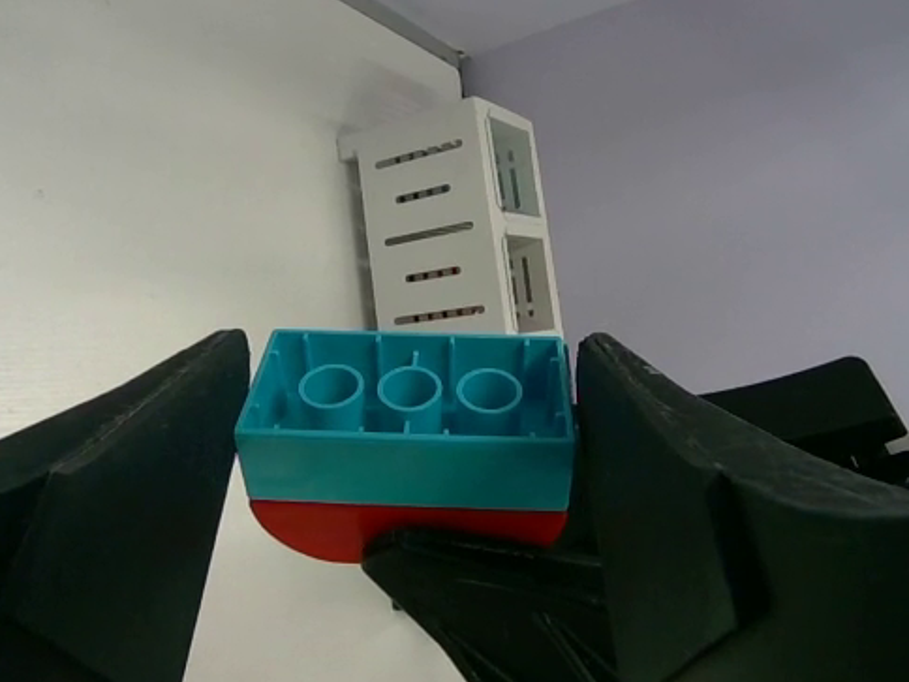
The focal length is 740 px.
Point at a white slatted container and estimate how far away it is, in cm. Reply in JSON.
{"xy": [451, 181], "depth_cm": 54.4}
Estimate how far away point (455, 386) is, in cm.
15.0
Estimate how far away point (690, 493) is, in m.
0.082
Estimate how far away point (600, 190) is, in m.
0.777
